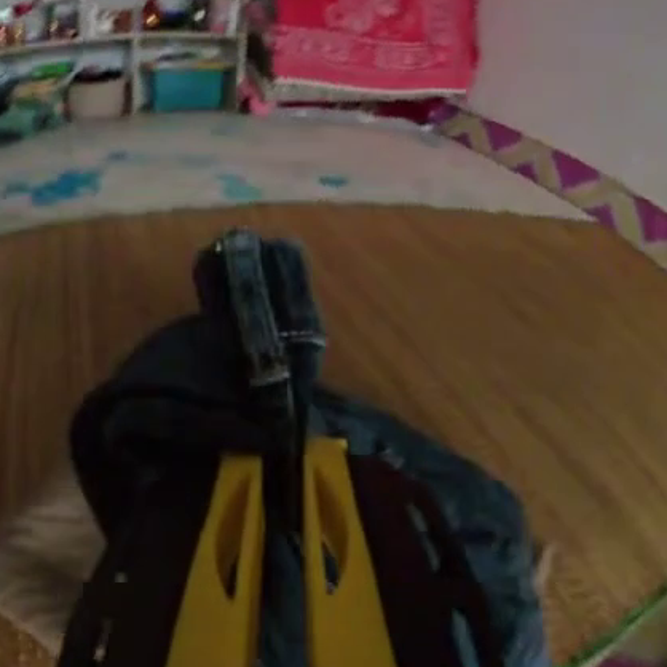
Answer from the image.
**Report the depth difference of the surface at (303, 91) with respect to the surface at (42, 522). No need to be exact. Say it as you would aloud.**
Fifty-seven inches.

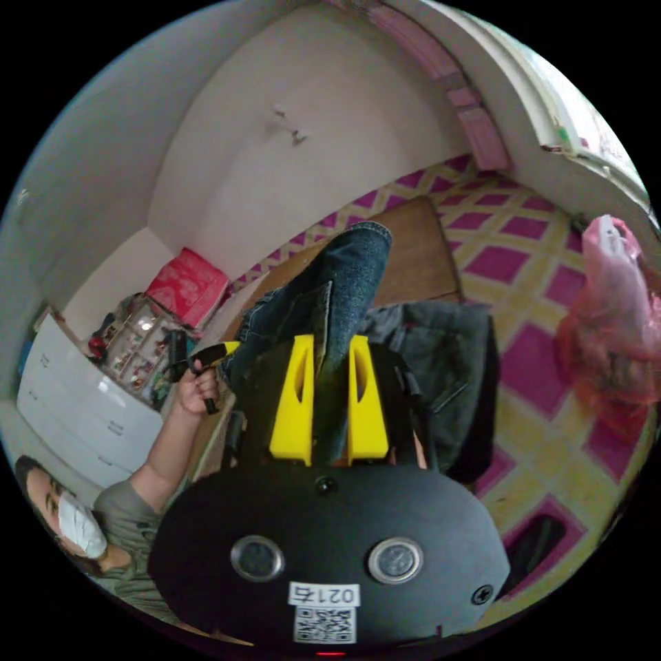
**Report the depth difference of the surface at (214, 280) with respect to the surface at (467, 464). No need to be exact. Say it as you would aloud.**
Eighty-seven inches.

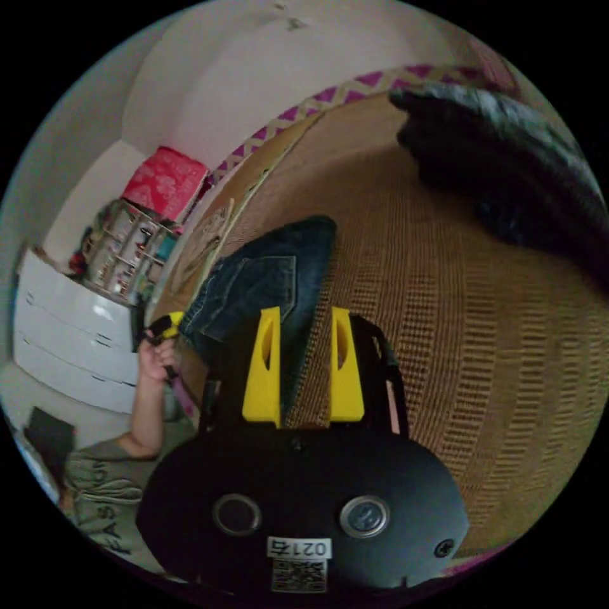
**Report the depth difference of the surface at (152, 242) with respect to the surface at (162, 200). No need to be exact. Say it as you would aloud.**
Ten inches.

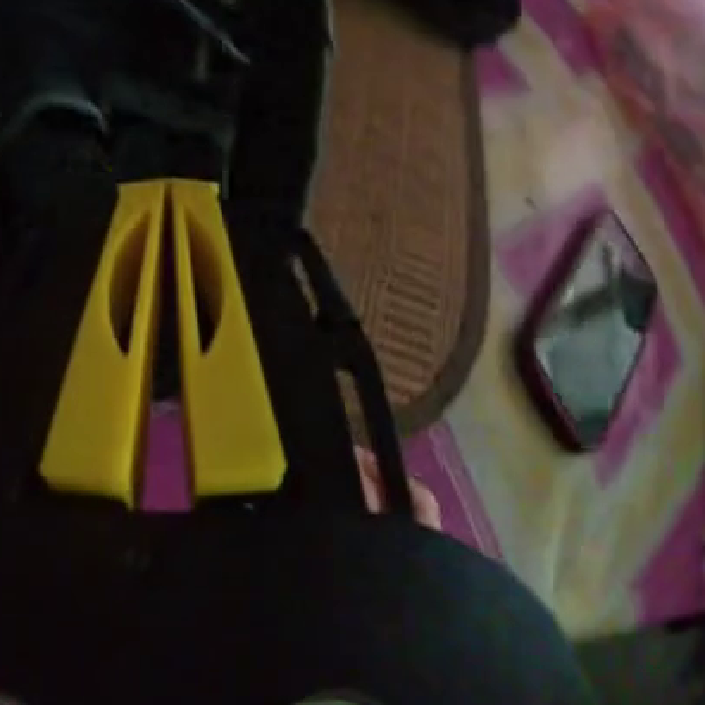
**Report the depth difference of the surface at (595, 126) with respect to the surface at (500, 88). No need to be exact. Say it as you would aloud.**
Three inches.

